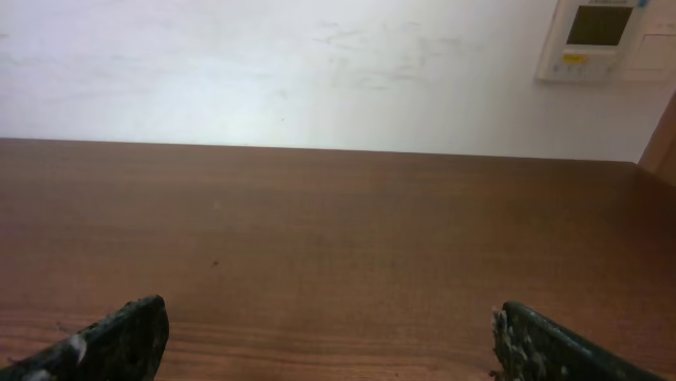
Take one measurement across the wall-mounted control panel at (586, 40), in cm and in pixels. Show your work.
Physical size ~ 13.5 cm
Opposite edges: (547, 40), (635, 40)
Size in pixels = 635 - 547 = 88 px
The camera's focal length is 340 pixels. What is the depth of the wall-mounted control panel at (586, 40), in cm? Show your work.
Depth = focal length * physical size / size in pixels = 340 * 13.5 / 88 = 52.2 cm
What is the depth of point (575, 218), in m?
0.458
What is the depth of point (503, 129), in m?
0.607
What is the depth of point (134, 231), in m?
0.396
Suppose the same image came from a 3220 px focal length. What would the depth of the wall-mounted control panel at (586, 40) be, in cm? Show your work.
Depth = focal length * physical size / size in pixels = 3220 * 13.5 / 88 = 494.0 cm
